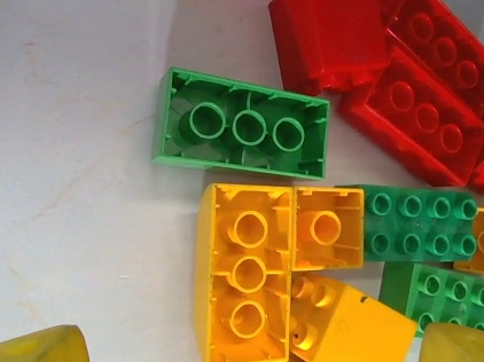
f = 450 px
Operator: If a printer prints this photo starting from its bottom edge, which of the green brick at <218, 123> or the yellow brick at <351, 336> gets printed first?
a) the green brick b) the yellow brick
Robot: b
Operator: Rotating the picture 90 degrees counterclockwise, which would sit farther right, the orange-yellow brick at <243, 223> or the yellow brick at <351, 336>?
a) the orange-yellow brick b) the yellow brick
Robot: b
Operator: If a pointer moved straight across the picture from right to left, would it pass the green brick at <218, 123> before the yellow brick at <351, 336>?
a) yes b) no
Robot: b
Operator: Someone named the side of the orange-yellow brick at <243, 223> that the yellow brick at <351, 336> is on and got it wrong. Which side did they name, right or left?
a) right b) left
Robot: b
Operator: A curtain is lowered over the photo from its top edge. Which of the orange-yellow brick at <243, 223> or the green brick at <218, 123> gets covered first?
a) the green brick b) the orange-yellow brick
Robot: a
